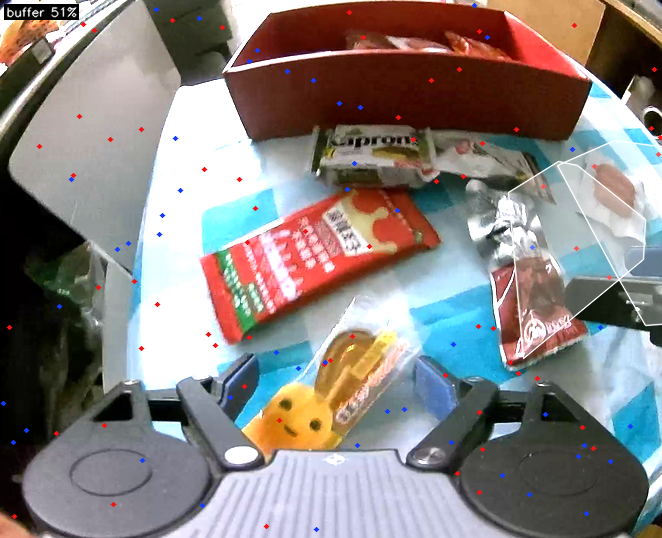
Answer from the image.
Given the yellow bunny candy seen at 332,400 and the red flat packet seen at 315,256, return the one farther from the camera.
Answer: the red flat packet
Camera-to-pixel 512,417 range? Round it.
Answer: 3 in
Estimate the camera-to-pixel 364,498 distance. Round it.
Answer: 2 in
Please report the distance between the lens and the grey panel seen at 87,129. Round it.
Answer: 11 in
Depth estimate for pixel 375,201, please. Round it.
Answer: 7 in
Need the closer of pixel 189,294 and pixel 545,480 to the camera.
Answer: pixel 545,480
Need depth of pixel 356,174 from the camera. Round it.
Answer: 7 in
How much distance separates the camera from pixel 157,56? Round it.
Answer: 20 in
